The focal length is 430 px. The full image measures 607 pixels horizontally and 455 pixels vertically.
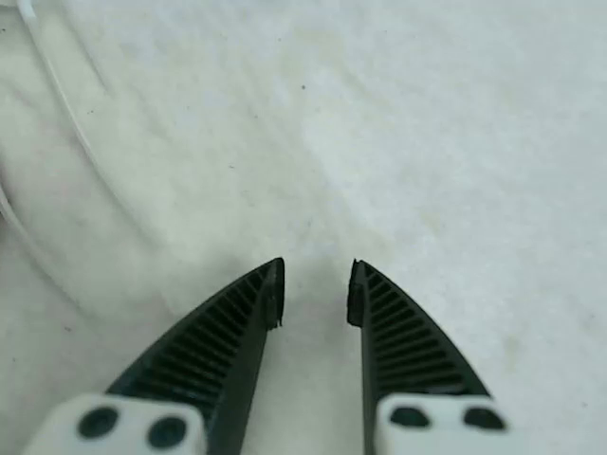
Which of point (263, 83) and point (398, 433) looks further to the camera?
point (263, 83)

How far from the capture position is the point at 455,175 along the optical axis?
14.7 cm

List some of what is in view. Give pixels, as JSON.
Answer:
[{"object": "thin clear tube", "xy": [55, 78]}]

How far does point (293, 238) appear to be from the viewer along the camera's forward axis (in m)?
0.15

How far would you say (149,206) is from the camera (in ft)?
0.50

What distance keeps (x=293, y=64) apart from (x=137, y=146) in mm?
63

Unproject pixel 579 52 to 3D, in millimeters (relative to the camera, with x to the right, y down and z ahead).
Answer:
(94, -62, 151)

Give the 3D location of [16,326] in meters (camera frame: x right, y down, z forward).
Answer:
(-0.103, 0.035, 0.150)

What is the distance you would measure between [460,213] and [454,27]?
0.07 metres

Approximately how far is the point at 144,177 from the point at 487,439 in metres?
0.13

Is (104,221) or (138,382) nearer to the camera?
(138,382)

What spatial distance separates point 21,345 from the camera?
0.488 ft

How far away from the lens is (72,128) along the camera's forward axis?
0.16 m

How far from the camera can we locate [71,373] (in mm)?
147

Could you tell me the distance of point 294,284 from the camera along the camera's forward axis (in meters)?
0.15

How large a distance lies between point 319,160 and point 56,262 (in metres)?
0.10

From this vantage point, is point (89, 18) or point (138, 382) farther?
point (89, 18)

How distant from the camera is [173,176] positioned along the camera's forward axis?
0.15m
